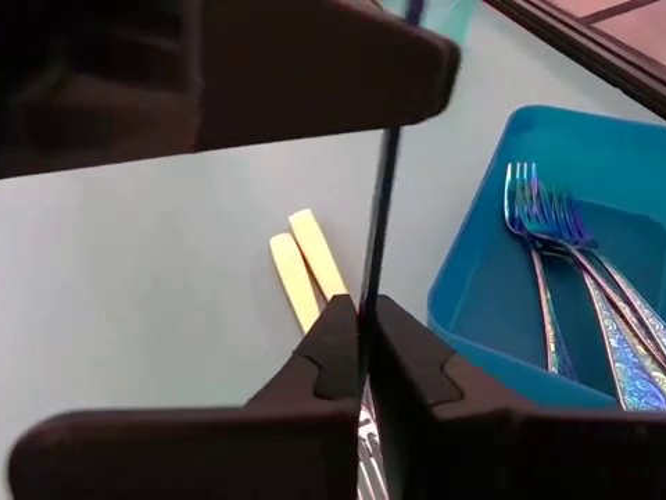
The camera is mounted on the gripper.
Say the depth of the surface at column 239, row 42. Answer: 6.6 centimetres.
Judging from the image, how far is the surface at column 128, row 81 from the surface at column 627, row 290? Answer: 25.2 centimetres.
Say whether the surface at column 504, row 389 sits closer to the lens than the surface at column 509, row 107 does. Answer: Yep.
